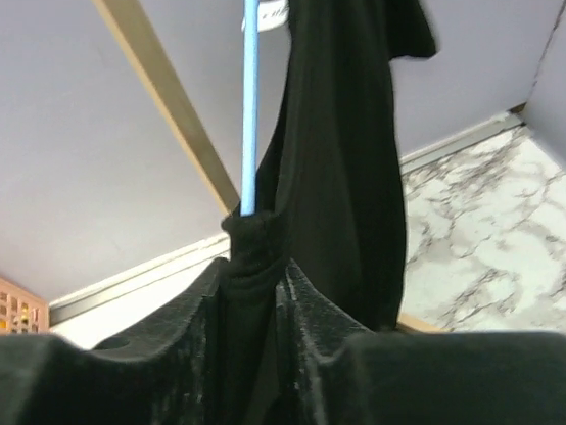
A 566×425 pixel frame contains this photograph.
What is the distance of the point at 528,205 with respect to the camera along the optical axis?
21.90 inches

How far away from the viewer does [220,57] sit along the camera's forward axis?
411 mm

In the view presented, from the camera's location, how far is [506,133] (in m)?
0.627

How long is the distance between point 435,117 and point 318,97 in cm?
47.3

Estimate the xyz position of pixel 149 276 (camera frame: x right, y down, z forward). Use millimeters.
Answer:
(-206, 98, 612)

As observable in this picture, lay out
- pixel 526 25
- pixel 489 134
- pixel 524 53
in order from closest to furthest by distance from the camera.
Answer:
pixel 526 25 < pixel 524 53 < pixel 489 134

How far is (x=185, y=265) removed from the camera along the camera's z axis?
0.612m

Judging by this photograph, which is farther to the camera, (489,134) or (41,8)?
(489,134)

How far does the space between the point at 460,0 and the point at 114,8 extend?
39.9 cm

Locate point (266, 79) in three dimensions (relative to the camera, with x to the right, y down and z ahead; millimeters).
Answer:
(-19, -148, 448)

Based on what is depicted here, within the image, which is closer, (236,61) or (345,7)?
(345,7)

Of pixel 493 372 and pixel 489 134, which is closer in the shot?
pixel 493 372

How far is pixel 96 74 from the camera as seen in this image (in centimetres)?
38.0

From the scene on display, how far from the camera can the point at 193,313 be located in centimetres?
9.2

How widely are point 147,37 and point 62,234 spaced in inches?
14.41

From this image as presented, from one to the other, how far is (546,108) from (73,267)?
0.757 metres

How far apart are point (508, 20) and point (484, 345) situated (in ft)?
1.983

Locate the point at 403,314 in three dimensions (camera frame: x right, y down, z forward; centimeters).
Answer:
(13.8, 11.7, 46.6)

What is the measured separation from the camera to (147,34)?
0.838ft

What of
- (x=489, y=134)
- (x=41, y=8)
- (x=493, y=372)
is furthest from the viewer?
(x=489, y=134)

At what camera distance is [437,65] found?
0.529 m

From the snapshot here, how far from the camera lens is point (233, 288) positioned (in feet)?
0.426

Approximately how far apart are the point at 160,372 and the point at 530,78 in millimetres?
720
